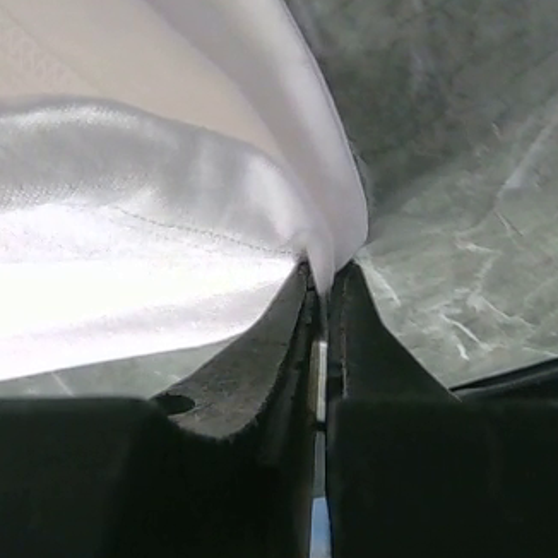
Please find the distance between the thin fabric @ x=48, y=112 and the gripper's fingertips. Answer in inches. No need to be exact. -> Around 3 in, I'd say.
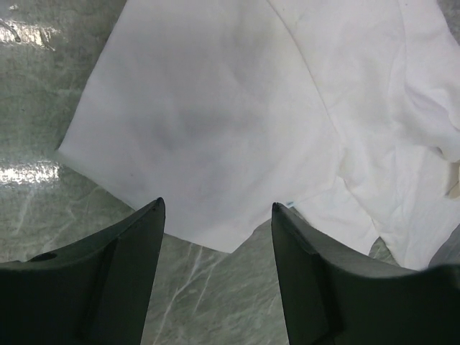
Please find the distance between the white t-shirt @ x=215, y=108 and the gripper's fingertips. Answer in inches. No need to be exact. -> Around 4 in, I'd say.
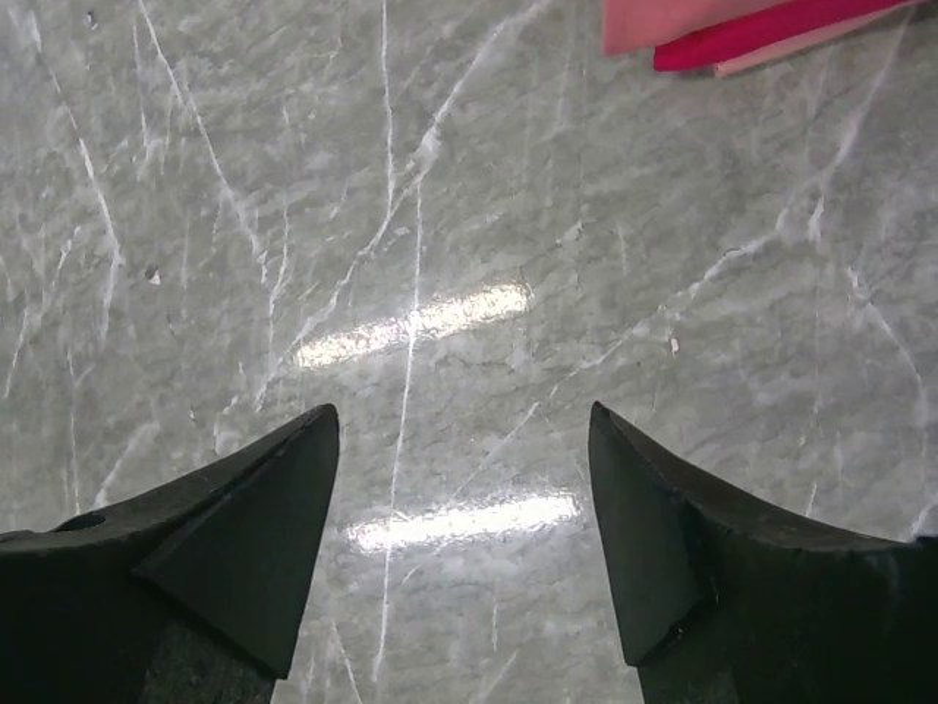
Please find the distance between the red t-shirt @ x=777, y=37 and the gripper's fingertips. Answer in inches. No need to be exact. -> Around 10 in, I'd say.
